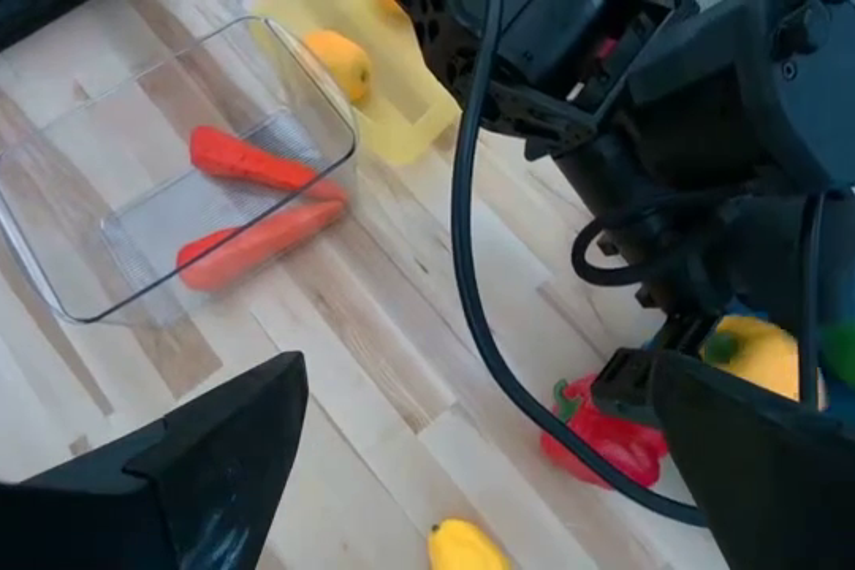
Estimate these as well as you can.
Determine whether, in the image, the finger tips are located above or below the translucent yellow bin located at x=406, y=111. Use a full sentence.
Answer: In the image, the finger tips are below the translucent yellow bin located at x=406, y=111.
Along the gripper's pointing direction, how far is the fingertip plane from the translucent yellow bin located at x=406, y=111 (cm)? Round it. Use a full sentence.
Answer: Only counting the approach direction, the translucent yellow bin located at x=406, y=111 is forward of the fingertip plane by 42 cm.
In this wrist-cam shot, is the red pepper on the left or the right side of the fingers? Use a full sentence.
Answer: To grasp the red pepper, the jaws have to slide right.
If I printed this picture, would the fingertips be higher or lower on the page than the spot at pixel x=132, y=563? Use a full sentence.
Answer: In the picture, the fingertips appear higher than the spot at pixel x=132, y=563.
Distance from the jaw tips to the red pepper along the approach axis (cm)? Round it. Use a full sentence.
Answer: In the pointing direction, the distance still to close between the jaws and the red pepper is 19 cm.
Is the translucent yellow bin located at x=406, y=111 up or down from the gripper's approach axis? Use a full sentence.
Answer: In gripper coordinates, pointing straight at the translucent yellow bin located at x=406, y=111 requires the gripper to move up.
